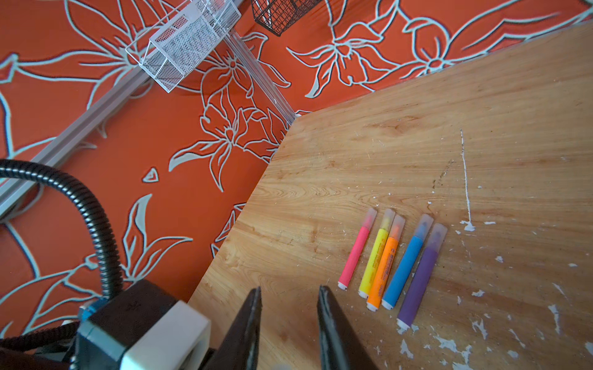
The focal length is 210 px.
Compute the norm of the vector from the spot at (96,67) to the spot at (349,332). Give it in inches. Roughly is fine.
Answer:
~27 in
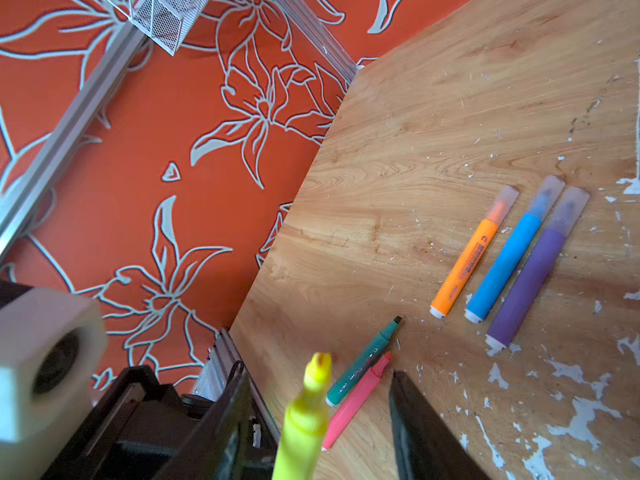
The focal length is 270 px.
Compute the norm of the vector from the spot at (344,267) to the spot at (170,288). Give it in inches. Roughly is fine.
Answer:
~16 in
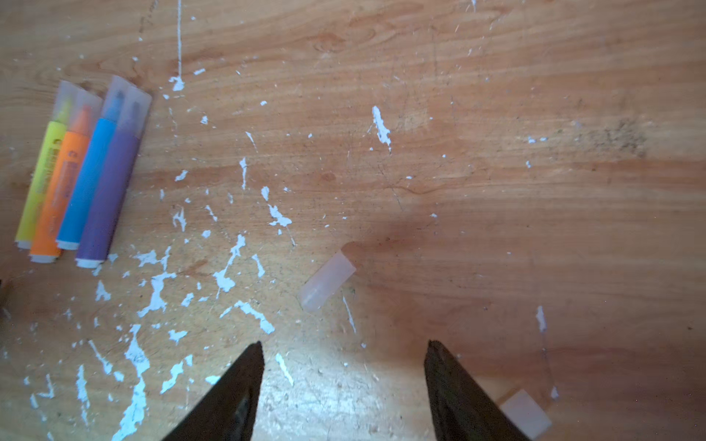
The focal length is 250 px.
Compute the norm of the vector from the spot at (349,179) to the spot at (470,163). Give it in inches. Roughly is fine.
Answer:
~3 in
